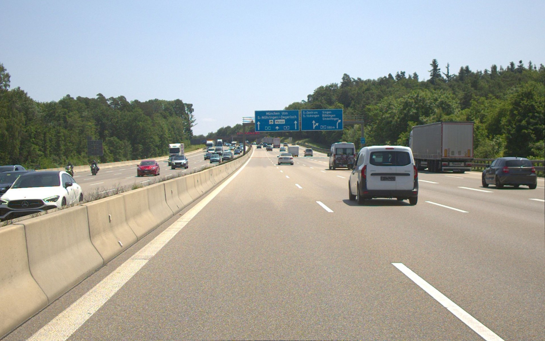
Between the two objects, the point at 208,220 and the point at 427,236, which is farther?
the point at 208,220

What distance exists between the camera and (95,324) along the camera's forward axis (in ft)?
28.4

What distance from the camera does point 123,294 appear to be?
34.5ft

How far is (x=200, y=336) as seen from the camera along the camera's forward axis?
8188 mm

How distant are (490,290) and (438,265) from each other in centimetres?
231

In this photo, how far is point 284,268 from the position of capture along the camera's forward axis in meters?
13.1

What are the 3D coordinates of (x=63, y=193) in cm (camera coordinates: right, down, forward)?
(-618, 77, 2901)

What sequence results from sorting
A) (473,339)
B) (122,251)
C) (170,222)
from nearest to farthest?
(473,339), (122,251), (170,222)

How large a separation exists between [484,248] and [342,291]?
19.5ft

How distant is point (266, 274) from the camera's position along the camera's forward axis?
12.4m

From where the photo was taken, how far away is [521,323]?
29.6 ft

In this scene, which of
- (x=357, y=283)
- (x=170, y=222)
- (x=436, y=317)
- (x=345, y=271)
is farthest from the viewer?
(x=170, y=222)

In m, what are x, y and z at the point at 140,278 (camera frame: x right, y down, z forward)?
(-1.60, 1.35, 11.95)

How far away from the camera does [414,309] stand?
978cm

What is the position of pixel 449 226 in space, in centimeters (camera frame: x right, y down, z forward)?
(382, 126, 2077)

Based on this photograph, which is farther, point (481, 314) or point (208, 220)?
point (208, 220)

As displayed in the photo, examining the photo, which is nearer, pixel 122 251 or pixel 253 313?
pixel 253 313

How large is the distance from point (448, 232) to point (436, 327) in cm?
1059

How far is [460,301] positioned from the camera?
10.3 meters

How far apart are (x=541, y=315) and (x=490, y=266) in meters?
4.02

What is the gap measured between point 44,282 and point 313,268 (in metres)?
4.42

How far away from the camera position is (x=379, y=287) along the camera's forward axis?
36.7 feet

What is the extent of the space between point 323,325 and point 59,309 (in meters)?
2.63
